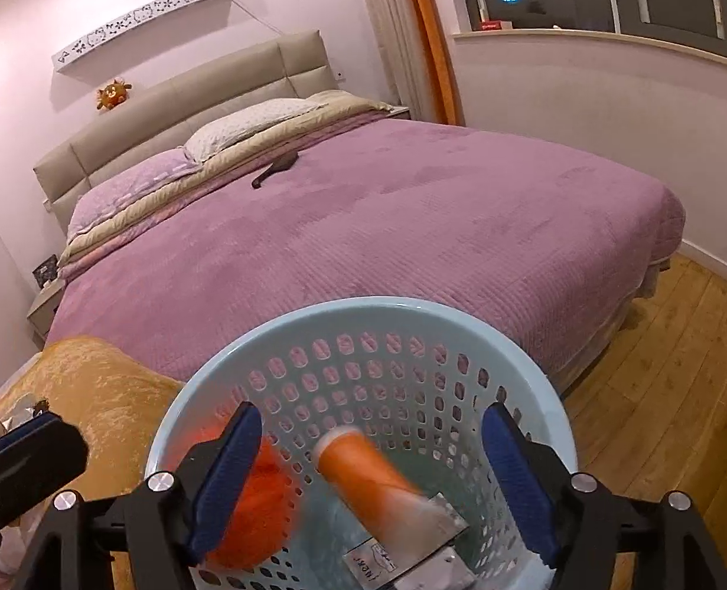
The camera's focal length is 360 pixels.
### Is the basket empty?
No, there are several items inside the basket.

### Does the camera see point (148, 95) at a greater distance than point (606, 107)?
yes

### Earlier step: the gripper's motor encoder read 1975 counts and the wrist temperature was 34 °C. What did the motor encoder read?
The motor encoder read 1975 counts.

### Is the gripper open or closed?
The gripper is open, with its two fingers apart.

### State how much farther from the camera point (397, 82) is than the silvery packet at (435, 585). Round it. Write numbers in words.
two hundred one centimetres

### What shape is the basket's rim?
Round

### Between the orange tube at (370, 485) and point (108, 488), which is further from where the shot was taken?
the orange tube at (370, 485)

